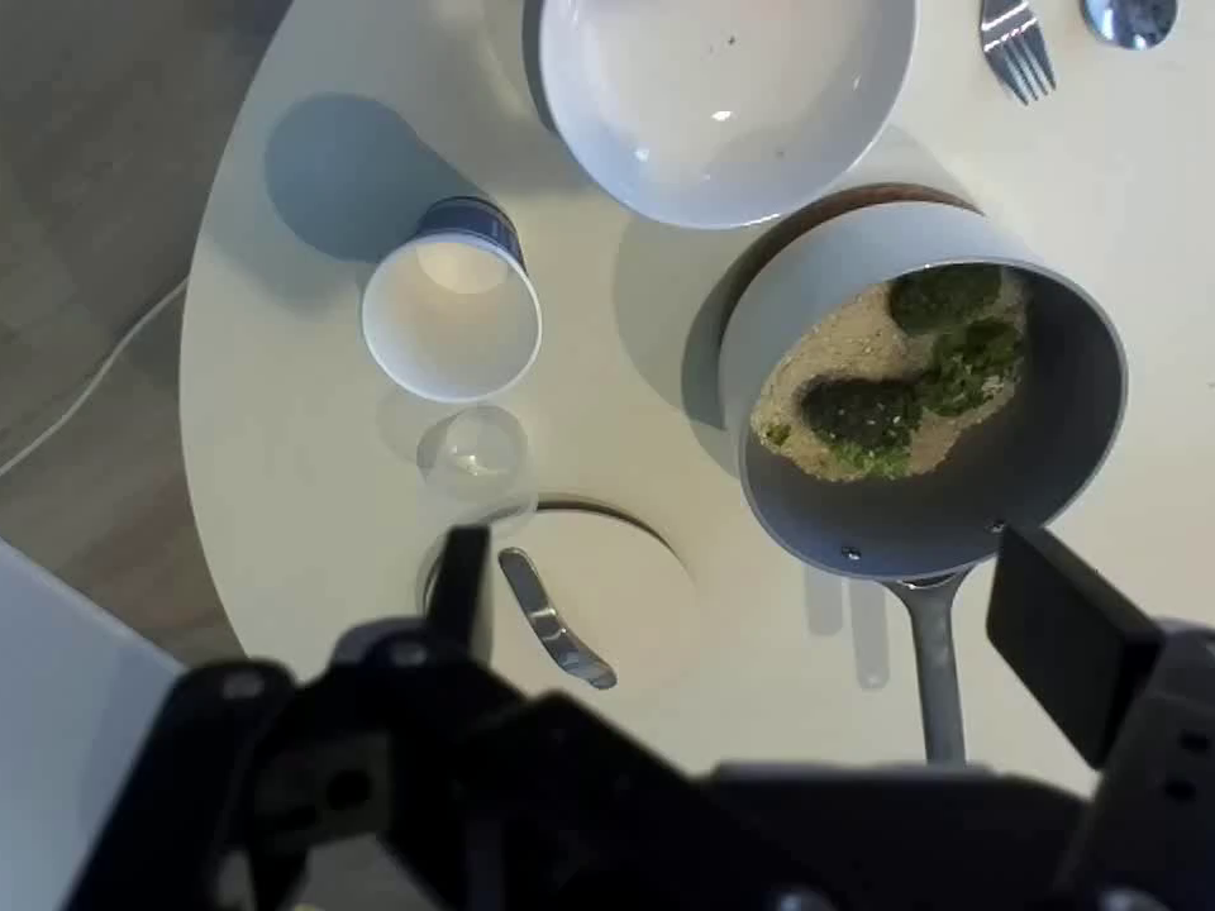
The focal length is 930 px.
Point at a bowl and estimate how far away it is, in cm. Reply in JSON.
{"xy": [718, 96], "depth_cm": 49.5}
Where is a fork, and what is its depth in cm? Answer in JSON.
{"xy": [1016, 74], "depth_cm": 49.7}
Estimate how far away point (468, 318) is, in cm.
51.6
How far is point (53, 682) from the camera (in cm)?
146.9
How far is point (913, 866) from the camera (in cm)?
8.4
